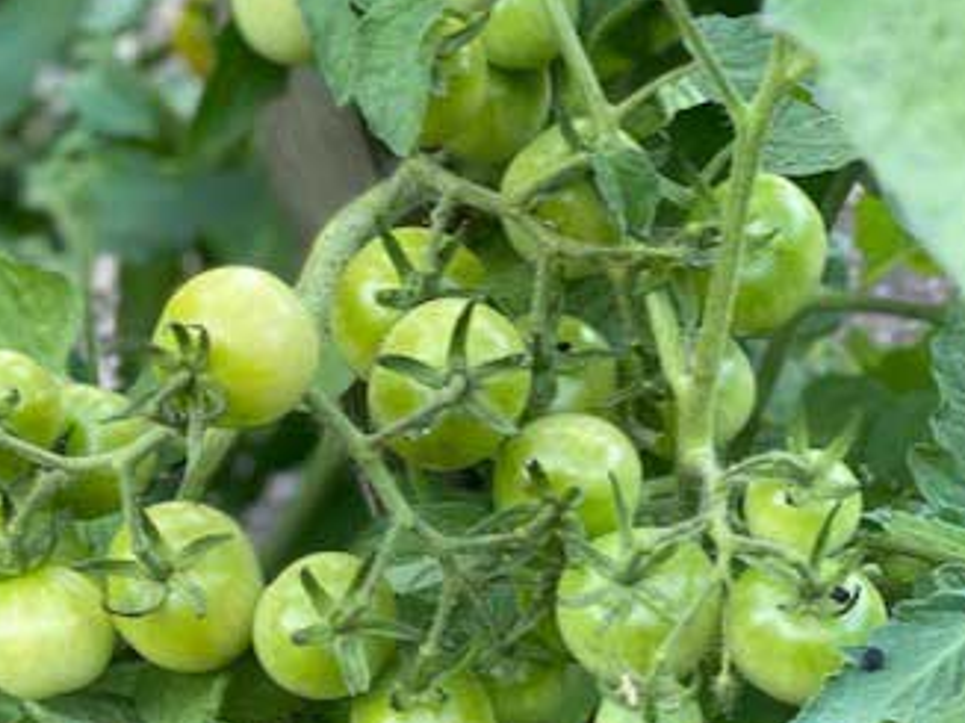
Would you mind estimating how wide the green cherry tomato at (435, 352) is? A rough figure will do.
The breadth of the green cherry tomato at (435, 352) is about 0.03 metres.
